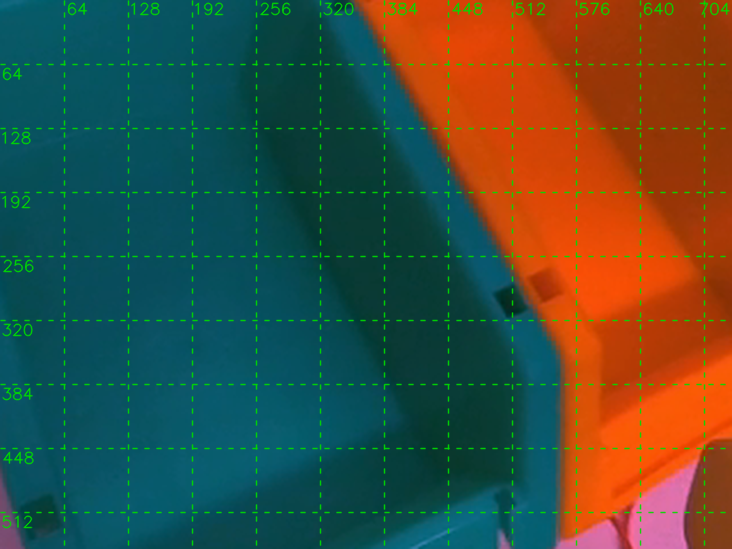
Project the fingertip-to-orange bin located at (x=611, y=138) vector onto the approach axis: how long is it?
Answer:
8.9 inches
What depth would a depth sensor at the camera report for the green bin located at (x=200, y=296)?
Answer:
10.8 inches
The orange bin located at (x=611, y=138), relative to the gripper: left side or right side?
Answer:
right
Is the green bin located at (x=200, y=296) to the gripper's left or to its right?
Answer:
left
